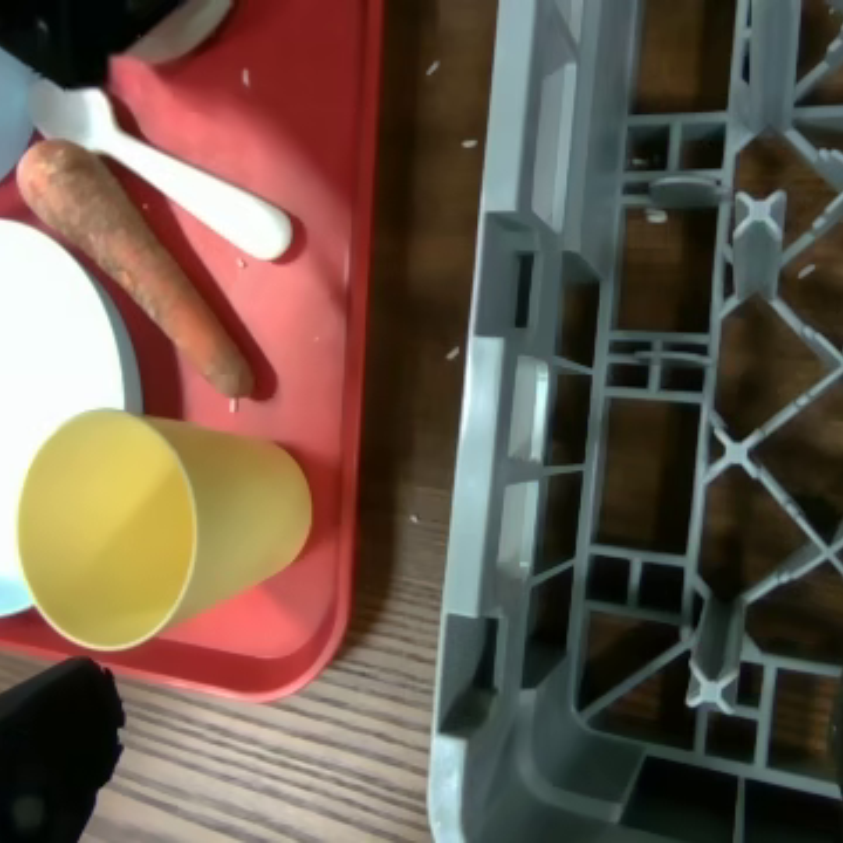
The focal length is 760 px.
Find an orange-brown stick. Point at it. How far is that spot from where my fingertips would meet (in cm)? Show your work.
Where the fingertips would meet: at (468, 698), depth ≈ 9.5 cm
Orange-brown stick: at (73, 195), depth ≈ 31.3 cm
Ahead = object depth - fingertip depth = 31.3 - 9.5 = 21.8 cm
Right of the fingertips ≈ -16.4 cm
Down from the fingertips ≈ -12.8 cm
Total distance = sqrt(ahead^2 + right^2 + down^2) = sqrt(21.8^2 + (-16.4)^2 + (-12.8)^2) = 30.1 cm
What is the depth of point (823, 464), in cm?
24.1
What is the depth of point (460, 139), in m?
0.289
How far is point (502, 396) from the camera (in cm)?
17.7
